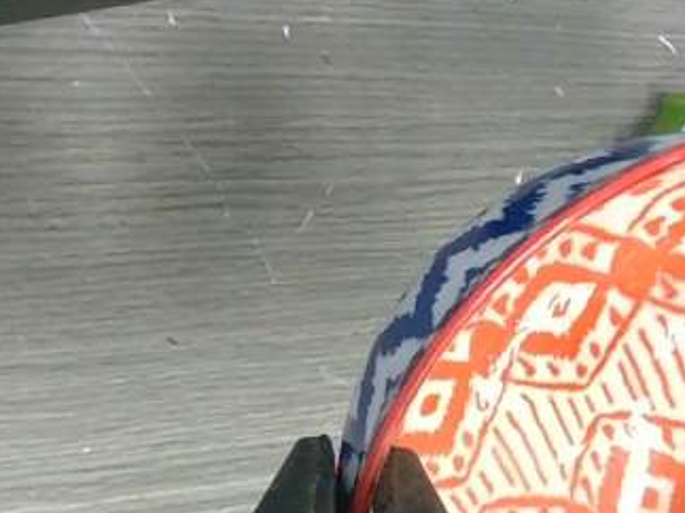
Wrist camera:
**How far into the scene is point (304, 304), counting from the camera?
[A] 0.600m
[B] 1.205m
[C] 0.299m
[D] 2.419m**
[C] 0.299m

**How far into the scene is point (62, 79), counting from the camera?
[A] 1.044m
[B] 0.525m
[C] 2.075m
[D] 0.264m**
[D] 0.264m

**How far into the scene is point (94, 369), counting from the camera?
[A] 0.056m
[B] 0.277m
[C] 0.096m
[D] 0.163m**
[B] 0.277m

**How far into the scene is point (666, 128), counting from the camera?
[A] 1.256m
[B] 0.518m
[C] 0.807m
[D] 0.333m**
[D] 0.333m

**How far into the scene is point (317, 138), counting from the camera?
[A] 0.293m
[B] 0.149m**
[A] 0.293m

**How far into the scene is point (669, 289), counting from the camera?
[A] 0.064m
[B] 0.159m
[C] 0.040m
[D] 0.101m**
[B] 0.159m

